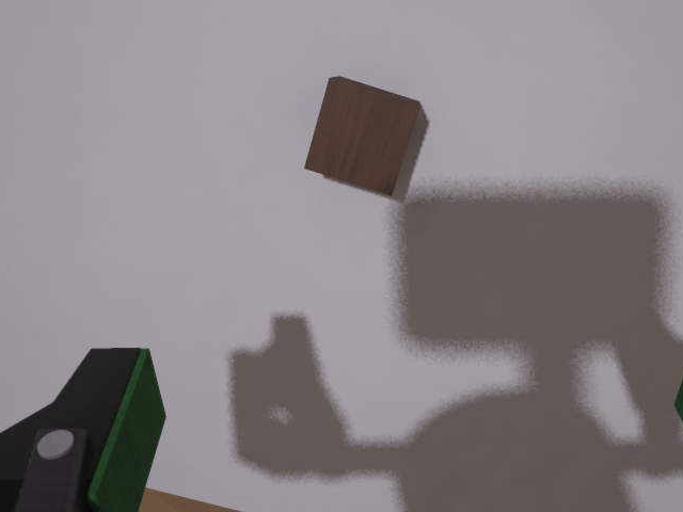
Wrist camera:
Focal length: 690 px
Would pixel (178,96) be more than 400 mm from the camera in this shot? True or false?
False

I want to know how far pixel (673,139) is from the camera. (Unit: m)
About 0.197 m

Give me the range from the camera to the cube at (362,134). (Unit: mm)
About 182 mm

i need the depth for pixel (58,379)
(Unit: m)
About 0.240 m

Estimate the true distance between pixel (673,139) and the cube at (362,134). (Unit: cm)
About 9.3 cm

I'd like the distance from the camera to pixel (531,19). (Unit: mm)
About 193 mm

